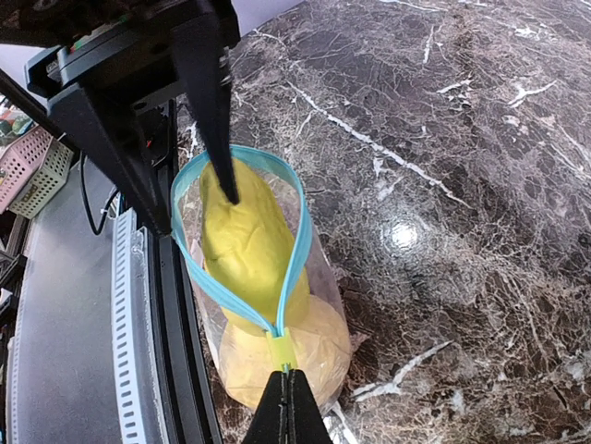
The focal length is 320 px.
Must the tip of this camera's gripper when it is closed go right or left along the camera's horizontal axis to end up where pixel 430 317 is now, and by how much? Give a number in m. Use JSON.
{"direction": "right", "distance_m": 0.093}

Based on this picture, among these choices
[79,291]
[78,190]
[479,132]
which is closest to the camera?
[479,132]

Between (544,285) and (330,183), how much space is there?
0.19m

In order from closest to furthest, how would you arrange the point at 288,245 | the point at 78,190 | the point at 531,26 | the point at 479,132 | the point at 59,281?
the point at 288,245, the point at 479,132, the point at 531,26, the point at 59,281, the point at 78,190

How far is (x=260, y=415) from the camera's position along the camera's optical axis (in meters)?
0.07

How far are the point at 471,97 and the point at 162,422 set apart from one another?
0.41m

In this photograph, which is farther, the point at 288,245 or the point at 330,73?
the point at 330,73

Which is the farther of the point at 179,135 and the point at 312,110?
the point at 179,135

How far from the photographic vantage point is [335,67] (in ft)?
1.17

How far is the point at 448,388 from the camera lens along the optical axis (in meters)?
0.16

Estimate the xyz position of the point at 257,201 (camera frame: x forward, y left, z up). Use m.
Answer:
(0.144, 0.014, 0.010)

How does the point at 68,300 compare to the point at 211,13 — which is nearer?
the point at 211,13

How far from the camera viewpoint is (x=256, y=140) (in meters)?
0.35

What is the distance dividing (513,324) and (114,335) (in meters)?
0.37

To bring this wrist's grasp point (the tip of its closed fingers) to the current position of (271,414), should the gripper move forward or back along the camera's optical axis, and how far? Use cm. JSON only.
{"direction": "back", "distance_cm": 2.6}

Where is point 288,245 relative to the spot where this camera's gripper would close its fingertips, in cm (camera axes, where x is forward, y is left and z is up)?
(4.4, 0.0, 4.2)

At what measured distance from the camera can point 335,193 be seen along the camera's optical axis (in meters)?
0.27

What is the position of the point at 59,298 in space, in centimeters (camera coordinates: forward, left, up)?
(40.5, 36.2, -12.0)

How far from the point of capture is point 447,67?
275mm

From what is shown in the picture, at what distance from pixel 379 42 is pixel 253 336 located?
372mm

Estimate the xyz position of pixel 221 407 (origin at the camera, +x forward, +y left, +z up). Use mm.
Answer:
(215, 51, -144)

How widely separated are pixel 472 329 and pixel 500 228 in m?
0.07

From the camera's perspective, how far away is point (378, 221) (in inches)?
9.25

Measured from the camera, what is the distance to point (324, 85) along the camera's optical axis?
34.5 centimetres

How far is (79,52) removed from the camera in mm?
97

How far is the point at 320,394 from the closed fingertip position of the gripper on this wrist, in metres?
0.07

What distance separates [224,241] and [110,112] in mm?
78
